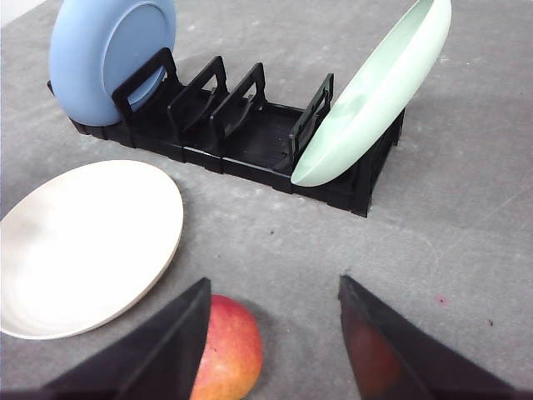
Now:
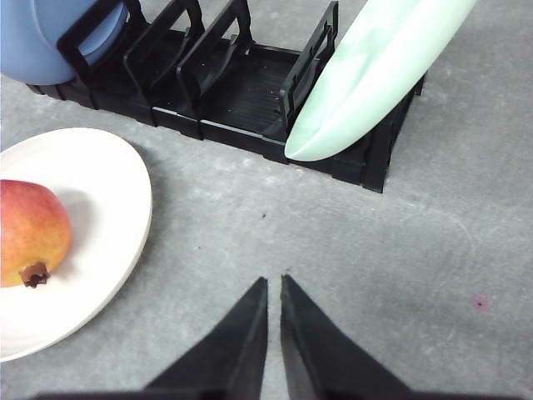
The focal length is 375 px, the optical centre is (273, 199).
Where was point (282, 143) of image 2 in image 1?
[288, 176]
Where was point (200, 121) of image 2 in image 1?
[222, 158]
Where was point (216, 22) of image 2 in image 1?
[241, 84]
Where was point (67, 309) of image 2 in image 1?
[107, 303]
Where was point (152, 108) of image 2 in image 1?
[183, 148]
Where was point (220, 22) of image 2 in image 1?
[243, 85]
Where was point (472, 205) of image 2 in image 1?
[436, 227]
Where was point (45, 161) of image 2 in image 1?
[91, 186]
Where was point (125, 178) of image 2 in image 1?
[157, 202]
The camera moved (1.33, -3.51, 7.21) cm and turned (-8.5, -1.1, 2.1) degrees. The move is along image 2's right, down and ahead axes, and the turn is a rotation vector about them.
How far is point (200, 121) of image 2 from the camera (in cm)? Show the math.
Match in image 1: (222, 158)
Lens distortion: small
Corrected for the turn = (222, 158) rotated by (8.5, 1.1, -2.1) degrees = (225, 102)
Disparity in x = 225 - 200 = 25 px
Pixels from centre = 225 - 273 = -48 px
Depth = (focal length × move right - pixels from centre × move ahead) / disparity = (375 × 1.33 - (-48) × 7.21) / 25 = (498.75 - (-346.08)) / 25 = 844.83 / 25 = 33.8 cm
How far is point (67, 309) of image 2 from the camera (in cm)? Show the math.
Match in image 1: (107, 303)
Lens distortion: small
Corrected for the turn = (107, 303) rotated by (8.5, 1.1, -2.1) degrees = (123, 250)
Disparity in y = 250 - 309 = -59 px
Pixels from centre = 250 - 199 = 51 px
Depth = (focal length × move down - pixels from centre × move ahead) / disparity = (375 × (-3.51) - 51 × 7.21) / (-59) = (-1316.25 - 367.71) / (-59) = -1683.96 / (-59) = 28.5 cm
